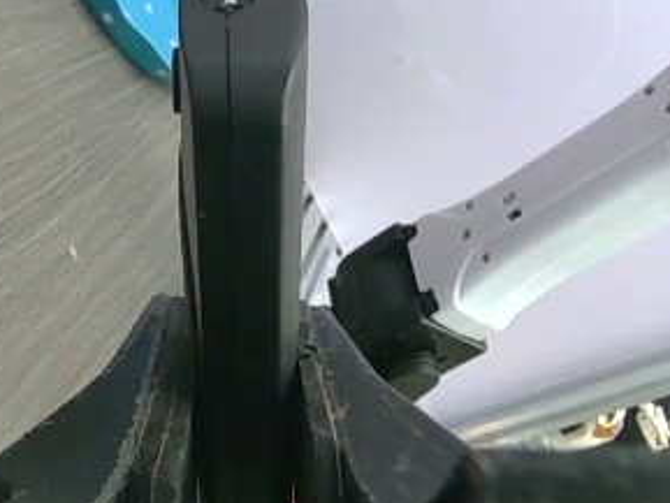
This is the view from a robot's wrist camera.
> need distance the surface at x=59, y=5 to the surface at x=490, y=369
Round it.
Looks like 55 cm.
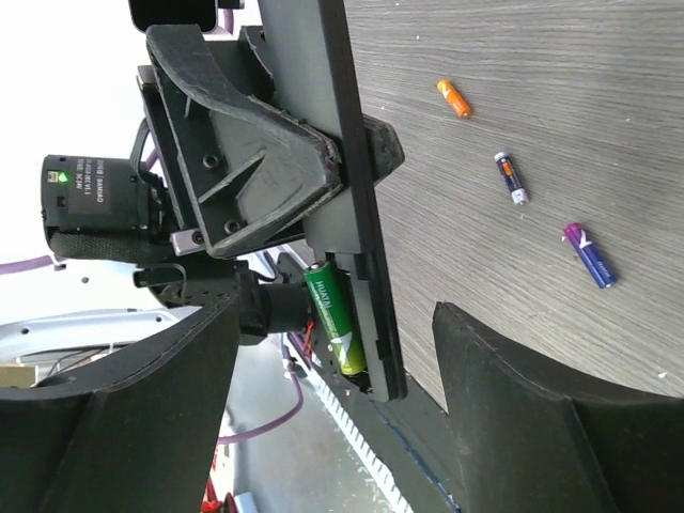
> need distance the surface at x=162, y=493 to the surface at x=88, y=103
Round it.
Looks like 63 cm.
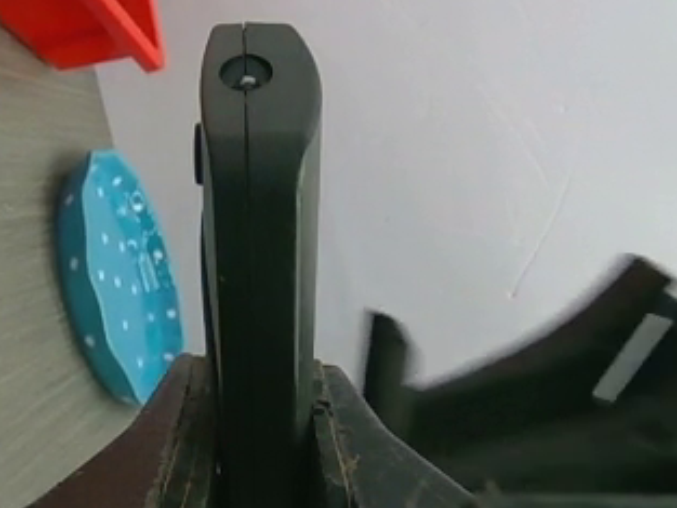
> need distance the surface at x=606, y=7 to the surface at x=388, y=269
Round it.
Looks like 29 cm.
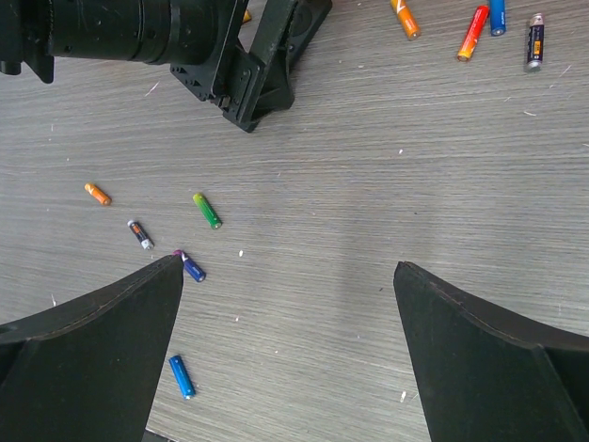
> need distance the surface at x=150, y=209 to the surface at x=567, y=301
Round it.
Looks like 39 cm.
